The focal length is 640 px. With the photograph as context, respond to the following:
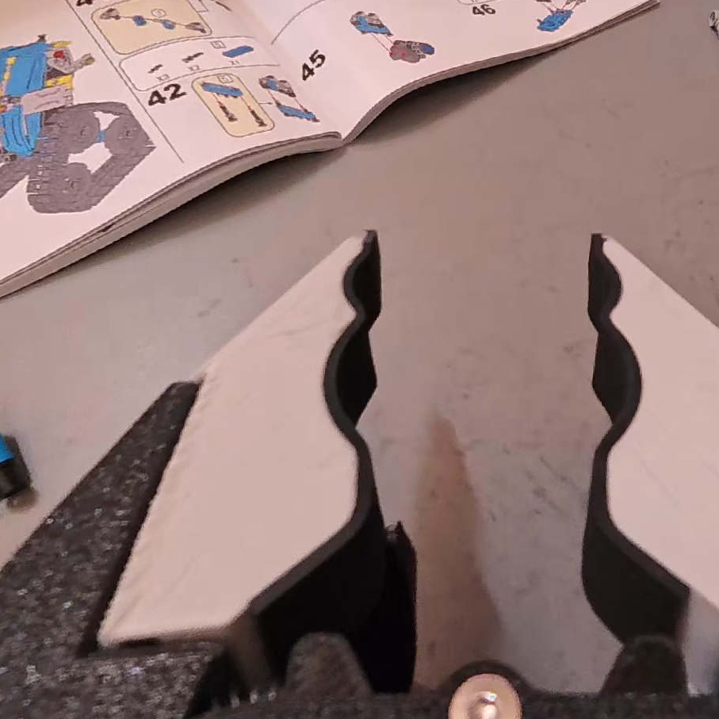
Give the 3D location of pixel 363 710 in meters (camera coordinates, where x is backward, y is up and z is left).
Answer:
(-0.056, -0.028, -0.001)

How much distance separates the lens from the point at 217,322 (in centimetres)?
21.2

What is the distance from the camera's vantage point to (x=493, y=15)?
26.6cm

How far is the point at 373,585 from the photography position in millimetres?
80

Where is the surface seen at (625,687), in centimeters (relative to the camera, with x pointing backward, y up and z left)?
(-5.6, -2.9, -2.4)

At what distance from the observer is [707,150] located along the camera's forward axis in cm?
23.5

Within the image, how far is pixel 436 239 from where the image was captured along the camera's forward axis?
22.2 centimetres

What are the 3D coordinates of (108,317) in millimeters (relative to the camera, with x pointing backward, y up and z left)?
(-215, 14, 72)

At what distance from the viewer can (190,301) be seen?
215 mm

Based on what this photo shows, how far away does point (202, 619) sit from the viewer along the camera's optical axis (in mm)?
69

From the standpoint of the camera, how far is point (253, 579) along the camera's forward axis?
2.82 inches

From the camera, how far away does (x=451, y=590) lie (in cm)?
17.2
